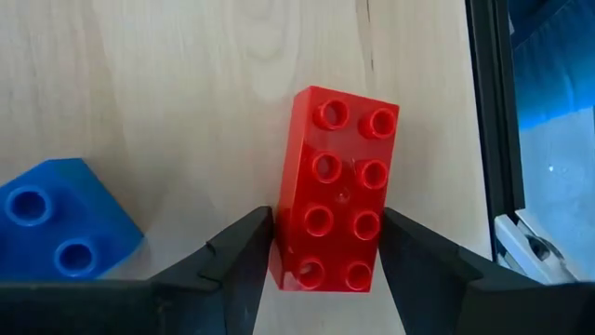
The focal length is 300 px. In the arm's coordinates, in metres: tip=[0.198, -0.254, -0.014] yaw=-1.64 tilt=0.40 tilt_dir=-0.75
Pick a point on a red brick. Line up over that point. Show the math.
Red brick: pixel (338, 189)
Spot straight below the gripper: (327, 223)
Error right in the image ≈ -0.003 m
Error up in the image ≈ 0.014 m
Image right, in the arm's axes = (cos(yaw), sin(yaw)) = (cos(-1.64), sin(-1.64)) = (-0.069, -0.998)
Image up, in the arm's axes = (-sin(yaw), cos(yaw)) = (0.998, -0.069)
Move = error right * image right + error up * image up = -0.003 * (-0.069, -0.998) + 0.014 * (0.998, -0.069) = (0.014, 0.002) m
Goal = tip + move = (0.198, -0.254) + (0.014, 0.002) = (0.212, -0.252) m
Length of the move = sqrt(0.014^2 + 0.002^2) = 0.014 m
Lined up already (within 0.02 m)? 0.014 < 0.02, so yes
